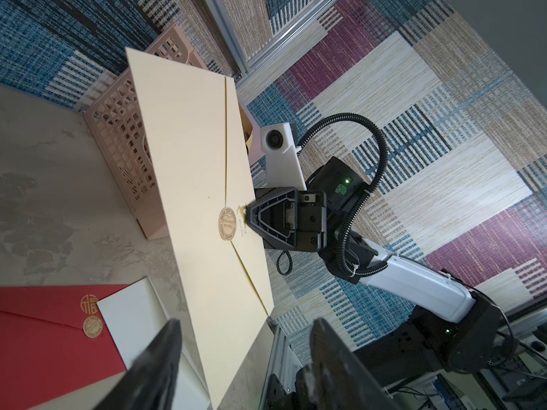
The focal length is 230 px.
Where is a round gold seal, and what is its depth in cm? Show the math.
Location: (228, 223)
Edges: (227, 207), (227, 240)
Size in pixels = 240 - 207 = 33 px
True size: about 2.6 cm
Depth = focal length * true size / size in pixels = 230 * 2.6 / 33 = 18.1 cm
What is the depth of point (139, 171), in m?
0.474
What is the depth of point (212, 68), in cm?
70.2
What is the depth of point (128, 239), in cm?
42.0
